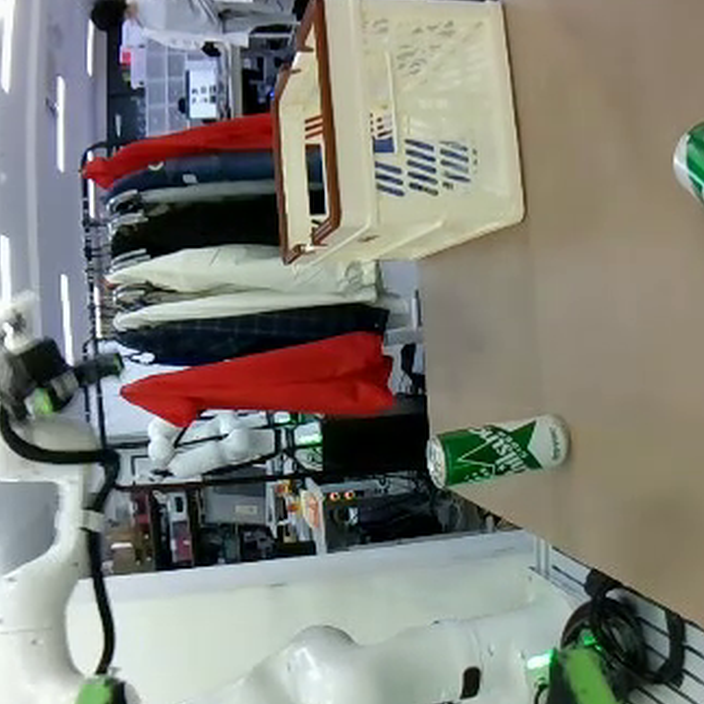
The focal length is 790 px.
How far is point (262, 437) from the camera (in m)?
3.25
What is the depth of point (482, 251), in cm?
90.6
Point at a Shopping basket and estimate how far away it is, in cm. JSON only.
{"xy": [402, 129], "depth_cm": 74.6}
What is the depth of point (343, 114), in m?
0.72
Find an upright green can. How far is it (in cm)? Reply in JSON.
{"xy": [493, 452], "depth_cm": 73.1}
